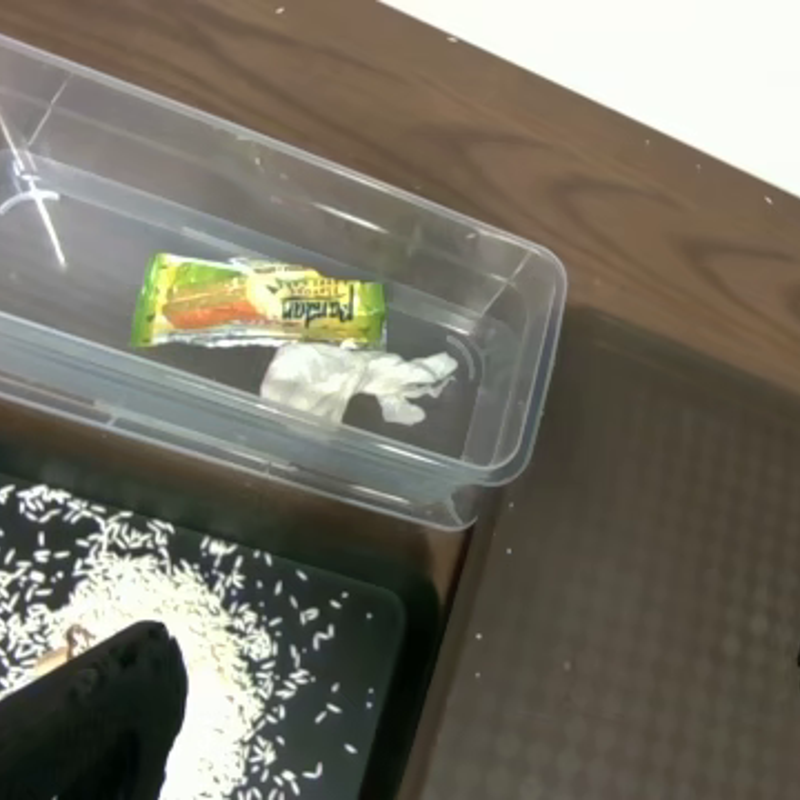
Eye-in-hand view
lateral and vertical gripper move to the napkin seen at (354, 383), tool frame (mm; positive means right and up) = [-74, -96]
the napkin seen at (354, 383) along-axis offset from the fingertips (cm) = 29
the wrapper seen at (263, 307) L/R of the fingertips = left
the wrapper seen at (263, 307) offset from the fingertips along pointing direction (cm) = 32
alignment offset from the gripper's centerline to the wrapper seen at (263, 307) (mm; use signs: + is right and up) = [-128, -61]
